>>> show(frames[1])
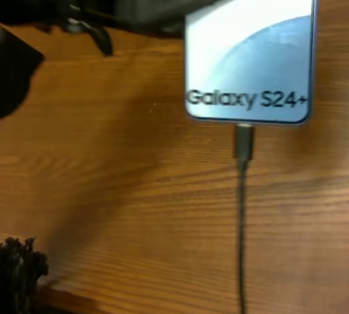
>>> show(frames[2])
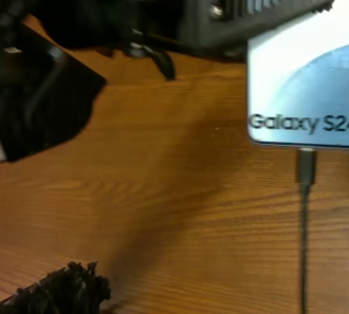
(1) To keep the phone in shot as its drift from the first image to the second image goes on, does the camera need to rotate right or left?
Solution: right
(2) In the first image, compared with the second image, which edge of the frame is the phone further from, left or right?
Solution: right
